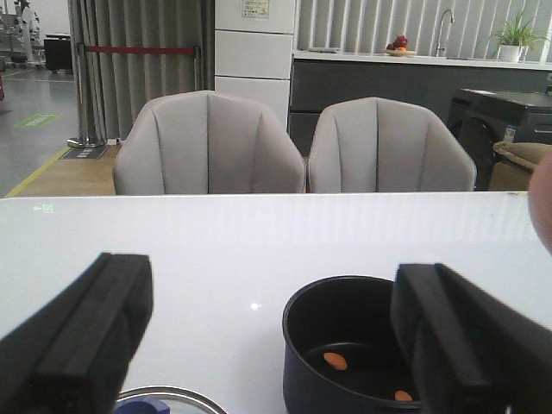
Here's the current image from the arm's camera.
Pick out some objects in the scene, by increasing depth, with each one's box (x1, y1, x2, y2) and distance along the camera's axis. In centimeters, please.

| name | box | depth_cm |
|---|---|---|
| orange object | [394, 390, 413, 401] | 42.0 |
| orange object | [323, 352, 348, 371] | 45.8 |
| black pot | [283, 276, 420, 414] | 47.3 |
| beige chair | [113, 91, 305, 195] | 117.3 |
| beige chair | [308, 97, 476, 193] | 125.7 |
| black washing machine | [447, 89, 552, 191] | 216.9 |

